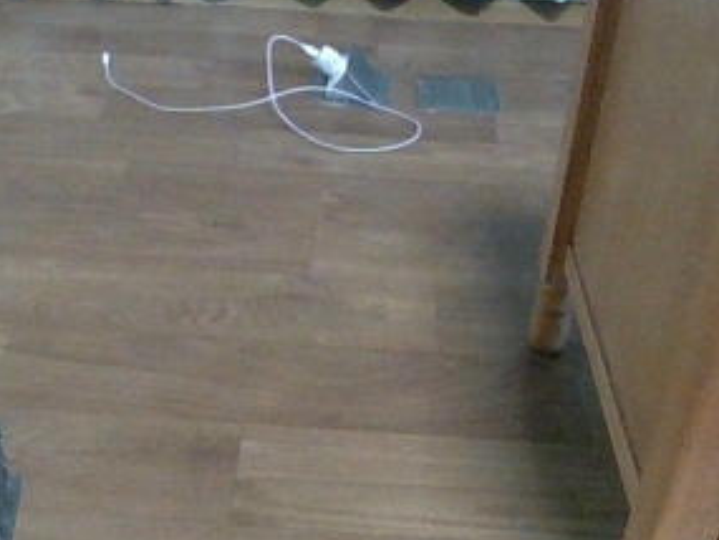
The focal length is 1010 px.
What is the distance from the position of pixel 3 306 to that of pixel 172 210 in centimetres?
24.4

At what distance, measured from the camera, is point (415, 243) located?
114.3 cm

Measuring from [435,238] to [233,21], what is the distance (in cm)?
70.4

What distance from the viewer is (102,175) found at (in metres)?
1.225

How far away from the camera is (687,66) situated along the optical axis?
564 mm

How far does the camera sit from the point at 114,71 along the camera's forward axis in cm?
148.1

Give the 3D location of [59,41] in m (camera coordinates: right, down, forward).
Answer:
(-0.475, -0.361, 1.567)

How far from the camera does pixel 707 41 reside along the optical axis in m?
0.530

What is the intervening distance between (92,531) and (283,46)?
1000 millimetres

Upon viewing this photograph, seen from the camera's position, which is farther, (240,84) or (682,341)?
(240,84)

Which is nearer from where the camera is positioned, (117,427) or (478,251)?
(117,427)

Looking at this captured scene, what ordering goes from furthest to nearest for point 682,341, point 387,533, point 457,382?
1. point 457,382
2. point 387,533
3. point 682,341

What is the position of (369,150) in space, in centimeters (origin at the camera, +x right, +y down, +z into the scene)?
(1.2, -15.7, 132.4)

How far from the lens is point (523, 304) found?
1057 millimetres

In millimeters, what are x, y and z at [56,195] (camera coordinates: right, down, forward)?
(-361, -89, 1184)

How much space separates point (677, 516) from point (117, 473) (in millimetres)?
459

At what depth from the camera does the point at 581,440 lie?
890mm

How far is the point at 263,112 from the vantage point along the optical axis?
139.8cm

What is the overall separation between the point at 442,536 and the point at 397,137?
2.243 feet

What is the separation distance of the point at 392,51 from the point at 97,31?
47.7 centimetres

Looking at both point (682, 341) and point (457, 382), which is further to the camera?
point (457, 382)

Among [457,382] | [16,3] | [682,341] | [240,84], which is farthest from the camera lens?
[16,3]

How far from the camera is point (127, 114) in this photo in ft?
4.480
